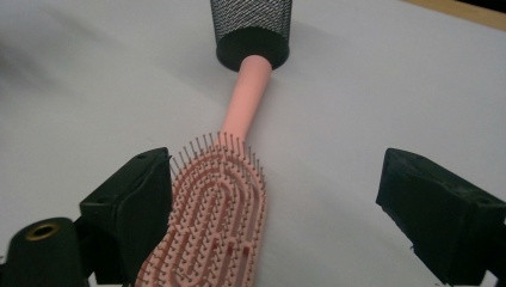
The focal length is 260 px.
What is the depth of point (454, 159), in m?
0.207
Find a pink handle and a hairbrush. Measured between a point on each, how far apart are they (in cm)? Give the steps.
Pink handle: pixel (255, 69), depth ≈ 23.5 cm
Hairbrush: pixel (204, 255), depth ≈ 16.4 cm
Difference across the image ≈ 14.1 cm
Depth difference = 23.5 − 16.4 = 7.1 cm
Straight-line distance = √(difference across the image² + depth difference²) = √(14.1² + 7.1²) = 15.8 cm
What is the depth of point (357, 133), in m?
0.226
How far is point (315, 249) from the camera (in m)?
0.169
